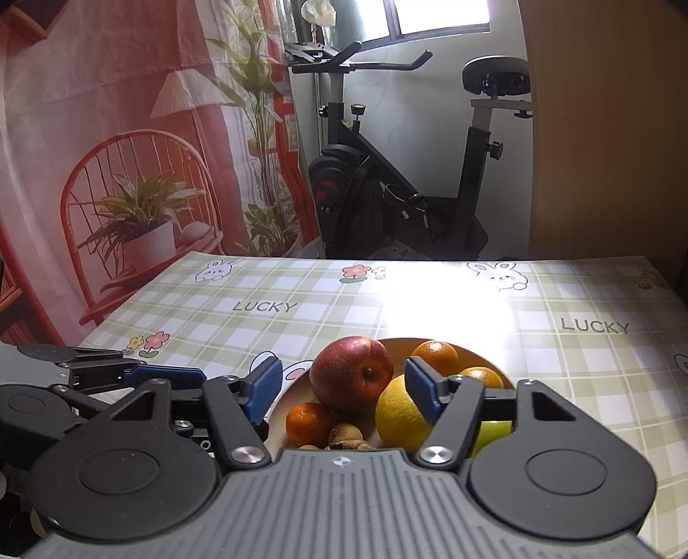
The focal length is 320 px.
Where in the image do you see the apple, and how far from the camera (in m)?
(351, 379), 0.223 m

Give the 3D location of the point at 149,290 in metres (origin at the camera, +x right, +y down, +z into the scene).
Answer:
(-0.359, 0.010, 0.527)

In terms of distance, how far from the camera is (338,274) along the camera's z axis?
46.5 centimetres

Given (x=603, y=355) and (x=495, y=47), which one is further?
(x=495, y=47)

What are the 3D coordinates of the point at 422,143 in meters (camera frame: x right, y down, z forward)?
(0.339, -0.593, 1.228)

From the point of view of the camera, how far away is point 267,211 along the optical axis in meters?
1.060

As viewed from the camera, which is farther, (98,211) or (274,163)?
(274,163)

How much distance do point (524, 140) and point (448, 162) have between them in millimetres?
340

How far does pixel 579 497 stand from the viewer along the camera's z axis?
0.035m

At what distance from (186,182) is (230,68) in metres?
0.389

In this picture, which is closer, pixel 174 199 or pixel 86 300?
pixel 86 300

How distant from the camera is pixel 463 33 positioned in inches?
32.98

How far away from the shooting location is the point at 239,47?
30.00 inches

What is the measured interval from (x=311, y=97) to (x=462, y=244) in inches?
40.34

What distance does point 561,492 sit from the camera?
1.49 inches

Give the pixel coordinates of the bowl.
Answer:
(280, 404)

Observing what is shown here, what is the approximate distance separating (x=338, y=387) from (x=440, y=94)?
4.005 feet

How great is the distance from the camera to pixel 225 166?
0.825 metres

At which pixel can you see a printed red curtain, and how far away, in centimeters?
(108,151), 54.1 centimeters

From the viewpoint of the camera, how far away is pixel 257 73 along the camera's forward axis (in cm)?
86.0
